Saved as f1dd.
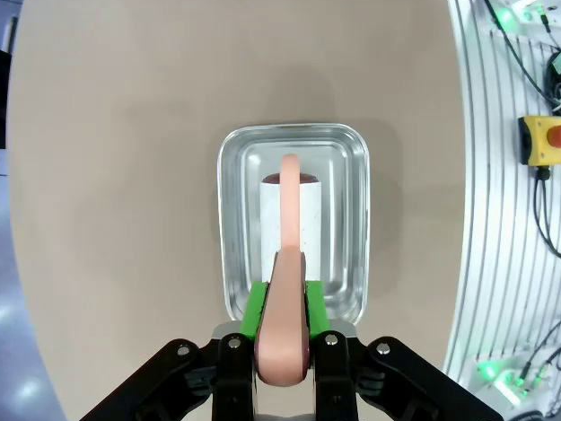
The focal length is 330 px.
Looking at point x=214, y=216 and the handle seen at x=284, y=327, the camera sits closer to the handle seen at x=284, y=327.
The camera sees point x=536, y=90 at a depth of 415 millimeters.
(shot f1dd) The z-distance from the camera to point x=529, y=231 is 447 millimeters.
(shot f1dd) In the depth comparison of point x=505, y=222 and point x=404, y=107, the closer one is point x=404, y=107.
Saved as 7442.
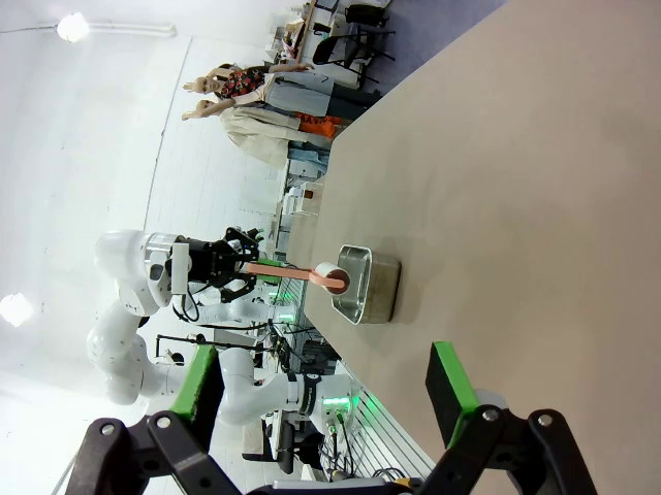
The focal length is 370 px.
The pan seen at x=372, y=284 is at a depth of 562 millimeters.
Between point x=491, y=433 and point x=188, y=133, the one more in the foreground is point x=491, y=433.
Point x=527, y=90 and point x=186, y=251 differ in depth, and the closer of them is point x=527, y=90.
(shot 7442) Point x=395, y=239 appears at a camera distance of 632 millimeters.
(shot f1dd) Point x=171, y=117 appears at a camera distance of 323 millimeters.
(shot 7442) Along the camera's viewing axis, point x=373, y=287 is 564 millimeters out.
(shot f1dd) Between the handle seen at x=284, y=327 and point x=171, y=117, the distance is 279 millimeters.
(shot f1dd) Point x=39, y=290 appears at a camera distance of 366 millimeters.
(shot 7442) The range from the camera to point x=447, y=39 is 2200 millimeters.
